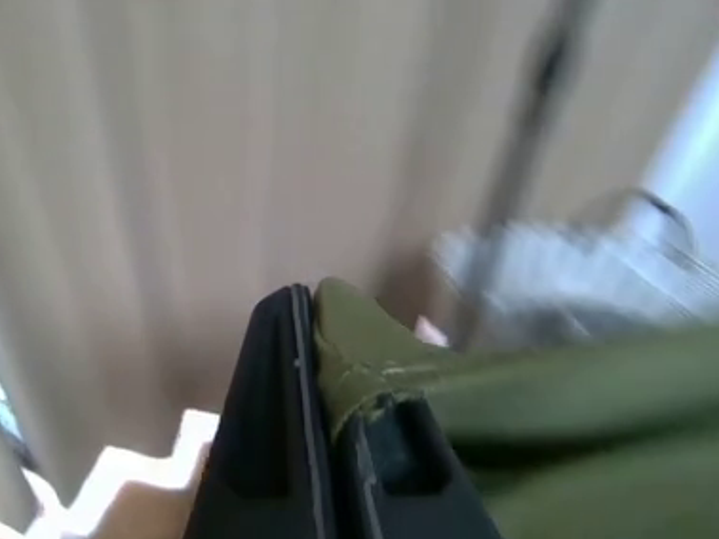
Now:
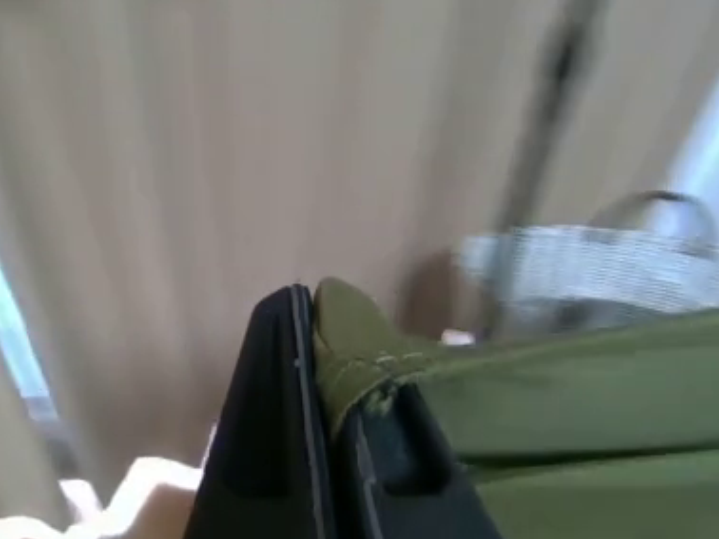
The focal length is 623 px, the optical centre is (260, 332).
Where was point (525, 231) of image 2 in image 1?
[505, 229]
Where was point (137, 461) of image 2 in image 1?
[105, 453]
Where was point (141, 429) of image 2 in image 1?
[108, 418]
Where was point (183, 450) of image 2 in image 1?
[153, 439]
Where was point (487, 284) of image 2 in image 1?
[465, 279]
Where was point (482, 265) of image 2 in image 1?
[459, 261]
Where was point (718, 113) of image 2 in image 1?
[698, 118]
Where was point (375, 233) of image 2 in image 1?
[351, 232]
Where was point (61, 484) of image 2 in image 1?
[25, 479]
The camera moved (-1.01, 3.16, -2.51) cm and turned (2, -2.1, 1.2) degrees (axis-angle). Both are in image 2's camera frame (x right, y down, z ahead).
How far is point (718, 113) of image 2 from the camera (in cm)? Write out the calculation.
In image 1: (698, 118)
Lens distortion: small
Without the rotation = (698, 118) rotated by (-2, 2.1, -1.2) degrees = (723, 127)
Parallax in y = 127 - 113 = 14 px
Pixels from centre = 127 - 332 = -205 px
Depth = (focal length * move down - pixels from centre * move ahead) / parallax = (623 * 3.16 - (-205) * (-2.51)) / 14 = (1968.68 - 514.55) / 14 = 1454.13 / 14 = 103.9 cm
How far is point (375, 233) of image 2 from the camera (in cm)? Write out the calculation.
In image 1: (351, 232)
Lens distortion: small
Without the rotation = (351, 232) rotated by (-2, 2.1, -1.2) degrees = (372, 252)
Parallax in y = 252 - 233 = 19 px
Pixels from centre = 252 - 332 = -80 px
Depth = (focal length * move down - pixels from centre * move ahead) / parallax = (623 * 3.16 - (-80) * (-2.51)) / 19 = (1968.68 - 200.8) / 19 = 1767.88 / 19 = 93.0 cm
